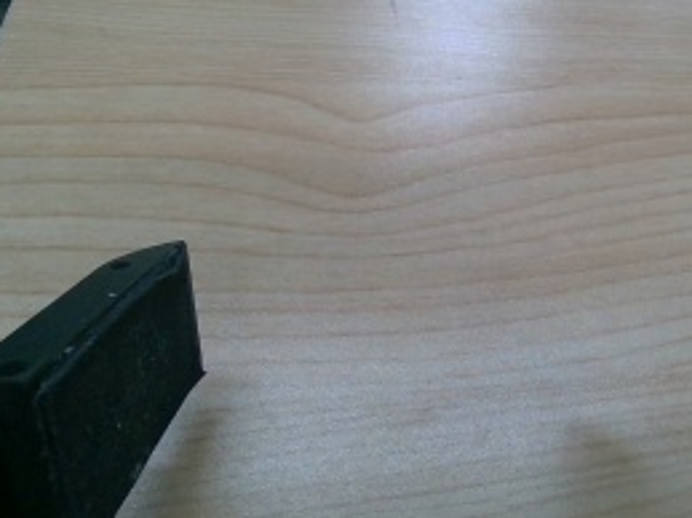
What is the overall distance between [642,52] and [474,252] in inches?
3.90

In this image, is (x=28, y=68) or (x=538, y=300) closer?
(x=538, y=300)

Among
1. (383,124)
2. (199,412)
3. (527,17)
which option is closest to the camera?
(199,412)

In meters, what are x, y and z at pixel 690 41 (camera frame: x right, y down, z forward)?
(0.112, -0.071, 0.176)

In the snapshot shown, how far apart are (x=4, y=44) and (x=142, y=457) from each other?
0.128 meters

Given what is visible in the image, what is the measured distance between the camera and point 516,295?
0.406ft

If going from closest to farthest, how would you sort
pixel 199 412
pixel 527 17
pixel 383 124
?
pixel 199 412
pixel 383 124
pixel 527 17

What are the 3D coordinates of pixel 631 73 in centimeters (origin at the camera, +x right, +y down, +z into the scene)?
(8.6, -5.6, 16.6)

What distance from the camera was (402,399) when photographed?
11.1 centimetres

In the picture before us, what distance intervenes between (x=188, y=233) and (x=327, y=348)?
0.133ft

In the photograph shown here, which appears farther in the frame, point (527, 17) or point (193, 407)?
point (527, 17)

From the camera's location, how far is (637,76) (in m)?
0.165

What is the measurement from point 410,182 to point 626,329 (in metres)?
0.060

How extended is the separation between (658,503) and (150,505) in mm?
90

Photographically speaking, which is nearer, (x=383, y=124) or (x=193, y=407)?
(x=193, y=407)

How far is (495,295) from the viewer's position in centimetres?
12.4

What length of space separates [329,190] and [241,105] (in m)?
0.035

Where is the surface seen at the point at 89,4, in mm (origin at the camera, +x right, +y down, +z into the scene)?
(-71, -71, 169)

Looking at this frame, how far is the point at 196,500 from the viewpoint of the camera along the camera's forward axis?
0.101m

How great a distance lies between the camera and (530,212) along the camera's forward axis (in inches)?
5.35

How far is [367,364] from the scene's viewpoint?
0.115 m

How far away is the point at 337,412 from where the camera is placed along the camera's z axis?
0.359ft

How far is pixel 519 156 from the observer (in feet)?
0.478
